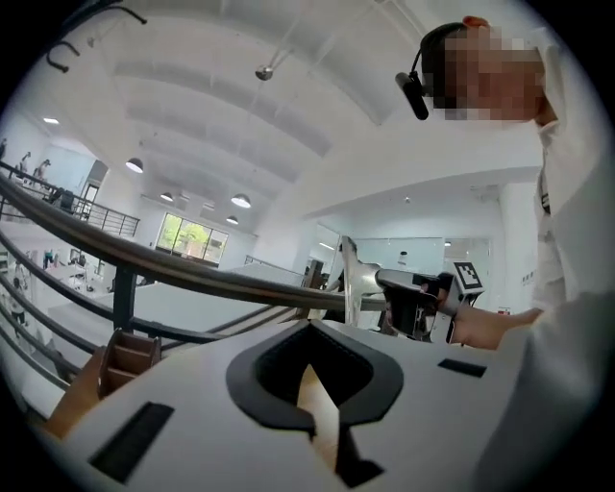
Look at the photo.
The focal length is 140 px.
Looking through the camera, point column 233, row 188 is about 4.88 metres away.
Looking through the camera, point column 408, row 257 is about 2.81 metres away.
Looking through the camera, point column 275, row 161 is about 3.55 metres away.
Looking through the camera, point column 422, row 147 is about 1.17 metres away.
